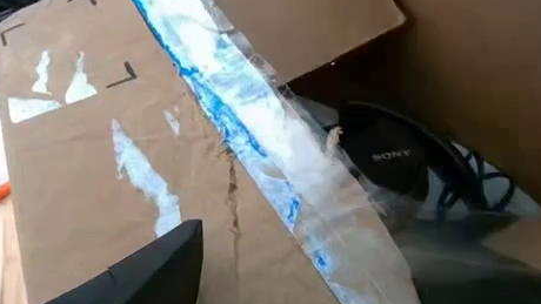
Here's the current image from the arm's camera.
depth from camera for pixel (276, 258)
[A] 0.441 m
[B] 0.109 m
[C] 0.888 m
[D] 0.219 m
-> B
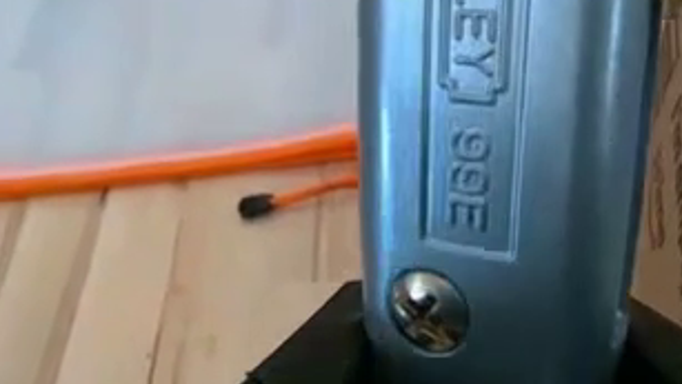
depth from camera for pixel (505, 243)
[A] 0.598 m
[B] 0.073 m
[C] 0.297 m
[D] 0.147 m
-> B
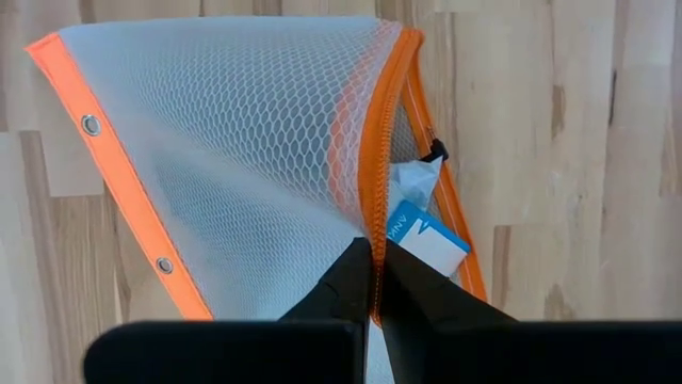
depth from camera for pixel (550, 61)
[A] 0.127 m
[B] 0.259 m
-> B
